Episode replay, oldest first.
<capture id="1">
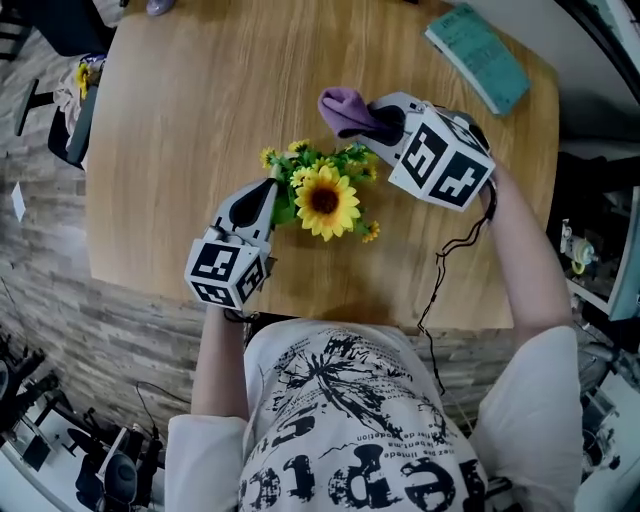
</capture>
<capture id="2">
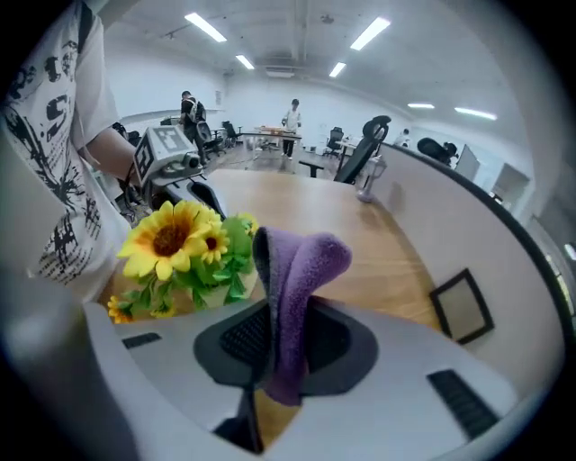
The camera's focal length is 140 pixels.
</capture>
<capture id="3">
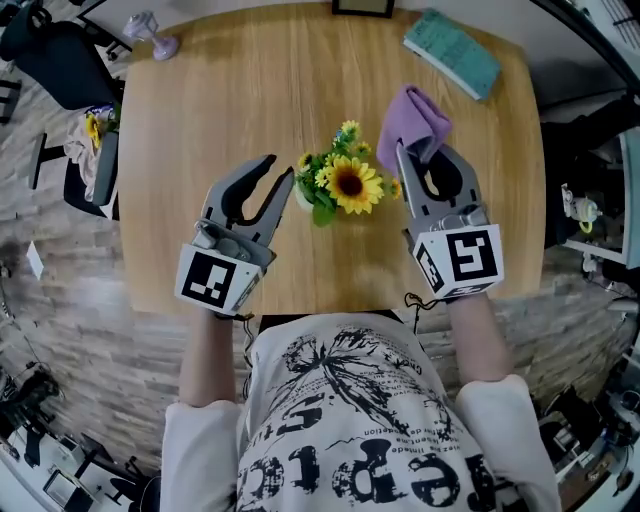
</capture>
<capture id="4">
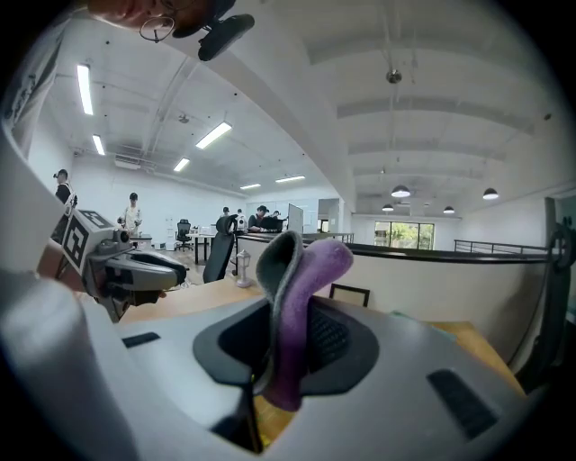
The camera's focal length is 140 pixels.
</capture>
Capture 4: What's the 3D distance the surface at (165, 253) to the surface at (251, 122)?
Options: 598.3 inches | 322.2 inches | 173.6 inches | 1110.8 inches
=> 173.6 inches
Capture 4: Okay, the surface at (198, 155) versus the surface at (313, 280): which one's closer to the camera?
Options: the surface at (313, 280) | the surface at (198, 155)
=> the surface at (313, 280)
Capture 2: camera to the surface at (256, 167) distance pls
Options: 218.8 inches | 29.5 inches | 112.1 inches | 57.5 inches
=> 112.1 inches
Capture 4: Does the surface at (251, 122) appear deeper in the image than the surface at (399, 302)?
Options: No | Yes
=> Yes
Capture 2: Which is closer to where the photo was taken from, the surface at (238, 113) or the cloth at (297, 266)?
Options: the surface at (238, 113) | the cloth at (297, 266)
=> the cloth at (297, 266)
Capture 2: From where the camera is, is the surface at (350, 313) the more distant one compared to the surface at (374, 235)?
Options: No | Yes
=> No
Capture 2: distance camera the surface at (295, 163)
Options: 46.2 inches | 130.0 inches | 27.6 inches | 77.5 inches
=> 130.0 inches
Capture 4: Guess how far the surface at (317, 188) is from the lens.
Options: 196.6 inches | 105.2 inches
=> 196.6 inches
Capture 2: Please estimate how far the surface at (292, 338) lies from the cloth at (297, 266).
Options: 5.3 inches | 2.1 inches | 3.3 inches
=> 2.1 inches
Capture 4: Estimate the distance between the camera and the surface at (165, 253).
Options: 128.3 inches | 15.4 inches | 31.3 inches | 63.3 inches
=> 128.3 inches
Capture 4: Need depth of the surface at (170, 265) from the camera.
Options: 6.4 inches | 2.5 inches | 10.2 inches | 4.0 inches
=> 6.4 inches
